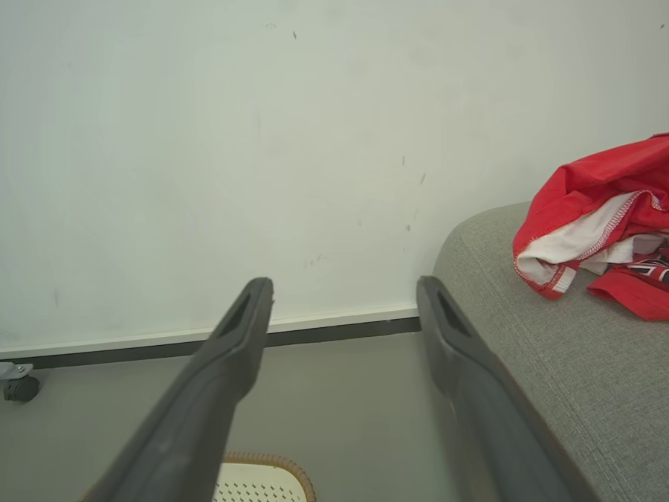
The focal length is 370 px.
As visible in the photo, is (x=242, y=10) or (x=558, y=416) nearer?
(x=558, y=416)

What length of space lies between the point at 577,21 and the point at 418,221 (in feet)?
1.247

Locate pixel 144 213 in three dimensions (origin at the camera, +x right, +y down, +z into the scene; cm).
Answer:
(-35.2, -7.0, 68.8)

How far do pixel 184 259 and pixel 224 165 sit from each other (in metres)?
0.217

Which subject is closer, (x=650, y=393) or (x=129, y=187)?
(x=650, y=393)

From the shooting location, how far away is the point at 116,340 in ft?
2.711

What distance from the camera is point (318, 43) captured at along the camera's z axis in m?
0.553

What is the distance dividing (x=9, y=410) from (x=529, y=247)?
1060 millimetres

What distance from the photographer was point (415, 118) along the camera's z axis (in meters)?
0.590

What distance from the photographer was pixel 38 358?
0.844 metres

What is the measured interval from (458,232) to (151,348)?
28.80 inches

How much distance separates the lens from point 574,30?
20.35 inches

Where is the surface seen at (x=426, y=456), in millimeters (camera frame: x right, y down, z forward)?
(146, 327, 533)

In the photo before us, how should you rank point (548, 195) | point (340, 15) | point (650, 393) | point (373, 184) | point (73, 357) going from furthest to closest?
point (73, 357)
point (373, 184)
point (340, 15)
point (548, 195)
point (650, 393)

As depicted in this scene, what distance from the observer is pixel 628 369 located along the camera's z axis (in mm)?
231

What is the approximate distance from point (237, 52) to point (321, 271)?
39.6cm

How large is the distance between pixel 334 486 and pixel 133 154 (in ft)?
2.107

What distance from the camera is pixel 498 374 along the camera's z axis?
0.070 m

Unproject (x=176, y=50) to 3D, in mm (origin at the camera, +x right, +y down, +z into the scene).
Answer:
(-237, -301, 567)

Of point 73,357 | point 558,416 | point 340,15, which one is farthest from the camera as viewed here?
point 73,357

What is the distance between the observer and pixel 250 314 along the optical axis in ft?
0.313

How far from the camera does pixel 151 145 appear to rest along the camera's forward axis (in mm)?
633

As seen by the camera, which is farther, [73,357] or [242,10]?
[73,357]
